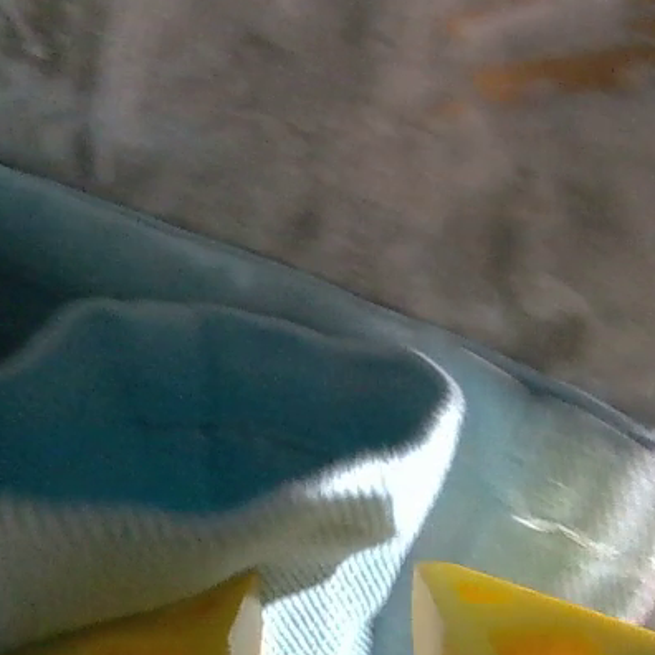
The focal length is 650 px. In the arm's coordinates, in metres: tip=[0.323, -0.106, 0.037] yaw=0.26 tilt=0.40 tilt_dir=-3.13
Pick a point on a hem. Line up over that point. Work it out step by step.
Hem: pixel (407, 472)
Going straight down, the gripper lands at: (350, 574)
Gap right in the image ≈ 0.007 m
Gap up in the image ≈ 0.016 m
Image right, in the arm's axes = (cos(yaw), sin(yaw)) = (cos(0.26), sin(0.26)) = (0.966, 0.257)
Image up, in the arm's axes = (-sin(yaw), cos(yaw)) = (-0.257, 0.966)
Move = gap right · image right + gap up · image up = 0.007 · (0.966, 0.257) + 0.016 · (-0.257, 0.966) = (0.003, 0.017) m
Target = tip + move = (0.323, -0.106) + (0.003, 0.017) = (0.326, -0.089) m
Distance to move = √(0.003² + 0.017²) = 0.017 m
Lined up before the move (within 0.02 m)? 0.017 < 0.02, so yes
